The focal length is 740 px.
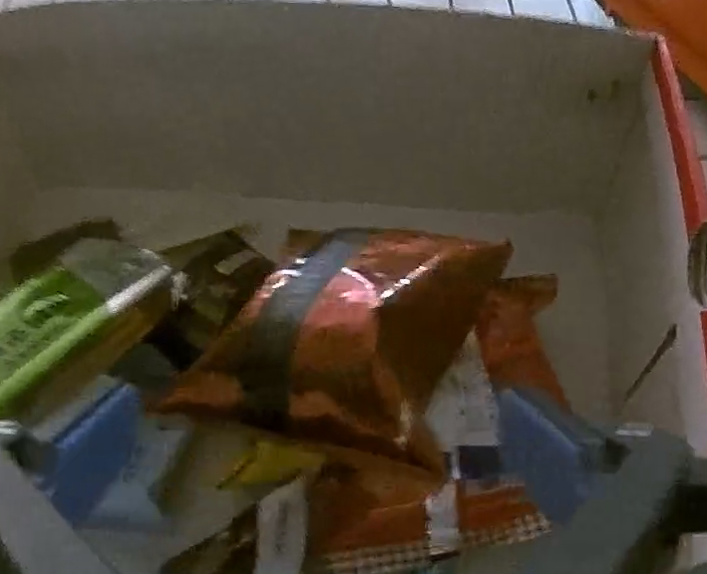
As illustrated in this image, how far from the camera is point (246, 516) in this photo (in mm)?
238

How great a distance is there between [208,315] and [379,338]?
0.365 ft

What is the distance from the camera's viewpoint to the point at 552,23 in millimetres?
249

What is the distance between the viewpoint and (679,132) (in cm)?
21.9

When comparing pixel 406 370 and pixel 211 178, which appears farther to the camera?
pixel 211 178

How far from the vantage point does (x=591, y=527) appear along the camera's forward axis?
7.3 centimetres

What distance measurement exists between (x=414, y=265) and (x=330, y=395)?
0.05 m

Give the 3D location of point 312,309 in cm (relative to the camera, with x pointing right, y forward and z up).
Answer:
(-1.0, 18.9, -0.6)

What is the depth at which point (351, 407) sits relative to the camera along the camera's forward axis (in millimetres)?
177

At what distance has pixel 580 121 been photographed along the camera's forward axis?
0.28 metres

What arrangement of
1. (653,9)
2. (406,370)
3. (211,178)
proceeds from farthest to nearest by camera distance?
(653,9) > (211,178) > (406,370)

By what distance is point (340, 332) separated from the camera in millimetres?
183

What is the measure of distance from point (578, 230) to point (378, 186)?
93mm

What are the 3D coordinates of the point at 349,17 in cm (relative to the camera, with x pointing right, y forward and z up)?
(-0.1, 26.1, 9.9)

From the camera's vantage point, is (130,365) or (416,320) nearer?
(416,320)

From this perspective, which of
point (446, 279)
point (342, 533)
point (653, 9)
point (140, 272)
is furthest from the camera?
point (653, 9)

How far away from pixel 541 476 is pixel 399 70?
0.652 feet

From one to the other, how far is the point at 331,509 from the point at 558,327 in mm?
124

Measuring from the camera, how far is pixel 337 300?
0.19 meters

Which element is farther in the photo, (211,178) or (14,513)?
(211,178)

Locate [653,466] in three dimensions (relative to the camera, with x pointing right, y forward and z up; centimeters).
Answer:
(3.7, 8.5, -2.3)

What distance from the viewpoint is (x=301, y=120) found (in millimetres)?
301

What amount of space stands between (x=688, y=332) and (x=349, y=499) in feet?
0.39
